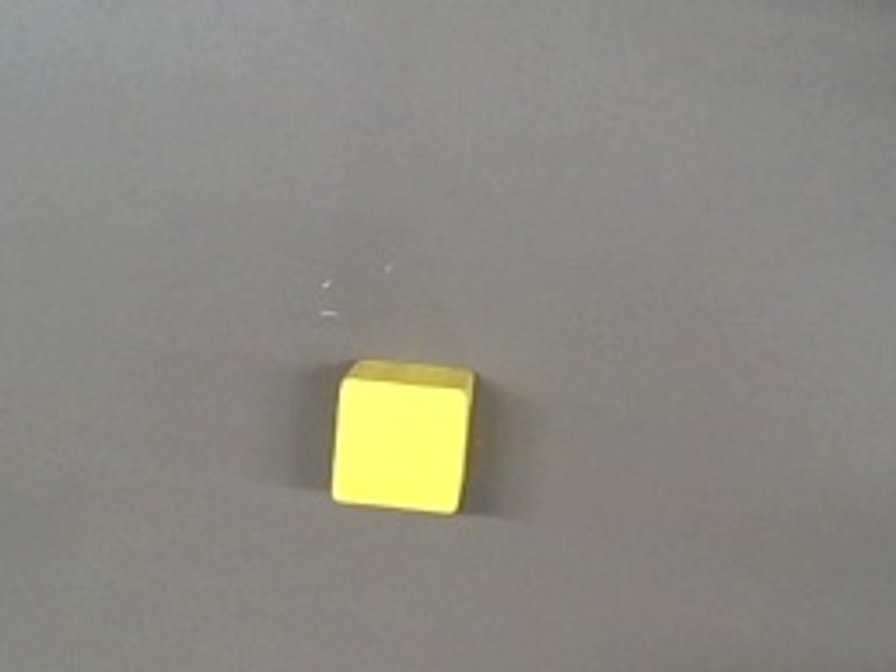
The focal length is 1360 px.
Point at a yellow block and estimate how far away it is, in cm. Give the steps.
Pixel: (407, 435)
Edges: (335, 430), (474, 443)
Apparent size = sqrt((474 - 335)^2 + (443 - 430)^2) = 140 px
Physical size: about 5.4 cm
Distance = focal length * physical size / apparent size = 1360 * 5.4 / 140 = 52.5 cm
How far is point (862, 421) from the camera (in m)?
0.56
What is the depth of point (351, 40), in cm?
55.1
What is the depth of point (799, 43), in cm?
53.6
